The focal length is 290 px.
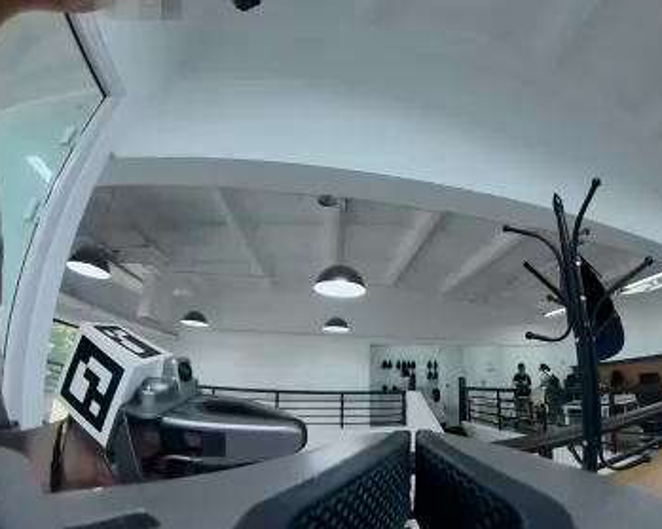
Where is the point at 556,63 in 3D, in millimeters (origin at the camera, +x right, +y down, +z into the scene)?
(1651, -1713, 1603)

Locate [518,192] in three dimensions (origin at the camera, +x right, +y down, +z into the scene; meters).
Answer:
(0.933, -0.400, 1.246)

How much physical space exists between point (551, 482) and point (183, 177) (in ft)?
5.154

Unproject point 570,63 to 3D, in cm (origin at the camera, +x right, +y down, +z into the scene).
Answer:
(174.7, -171.9, 154.5)

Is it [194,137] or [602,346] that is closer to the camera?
[602,346]

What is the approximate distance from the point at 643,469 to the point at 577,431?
14.31 inches

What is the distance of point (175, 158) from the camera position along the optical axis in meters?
1.241

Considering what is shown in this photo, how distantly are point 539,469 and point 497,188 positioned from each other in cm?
147.7

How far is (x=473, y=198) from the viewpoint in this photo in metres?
1.273

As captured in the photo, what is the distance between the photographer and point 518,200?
3.992 ft

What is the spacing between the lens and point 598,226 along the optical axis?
48.78 inches

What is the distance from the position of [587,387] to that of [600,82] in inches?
108.38

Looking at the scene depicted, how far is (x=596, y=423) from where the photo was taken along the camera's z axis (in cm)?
37.6

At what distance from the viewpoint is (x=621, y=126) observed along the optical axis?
168.1 cm

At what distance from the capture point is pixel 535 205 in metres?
1.223

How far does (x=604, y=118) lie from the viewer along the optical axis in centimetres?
168.2

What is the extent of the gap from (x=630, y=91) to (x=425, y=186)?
95.74 inches

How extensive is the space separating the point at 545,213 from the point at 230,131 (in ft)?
5.345

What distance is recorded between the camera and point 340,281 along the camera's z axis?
2.664m
